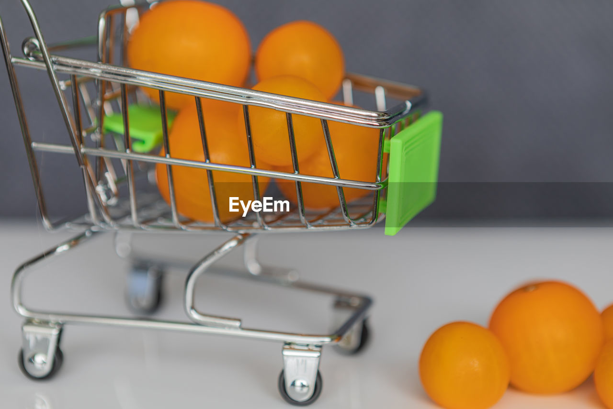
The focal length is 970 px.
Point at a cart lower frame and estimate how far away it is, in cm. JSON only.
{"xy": [293, 348], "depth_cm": 32.4}
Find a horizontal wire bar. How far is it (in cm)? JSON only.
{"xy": [229, 92], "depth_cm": 29.7}
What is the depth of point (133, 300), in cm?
40.2
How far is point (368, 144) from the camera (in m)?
0.319
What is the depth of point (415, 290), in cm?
41.8
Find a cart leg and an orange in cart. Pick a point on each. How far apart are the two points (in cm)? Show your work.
Cart leg: at (198, 273), depth: about 32.8 cm
Orange in cart: at (219, 153), depth: about 31.5 cm
Offset in the image plane: about 4.1 cm
Depth offset = 32.8 - 31.5 = 1.3 cm
Distance = sqrt(offset in the image plane^2 + depth offset^2) = sqrt(4.1^2 + 1.3^2) = 4.3 cm
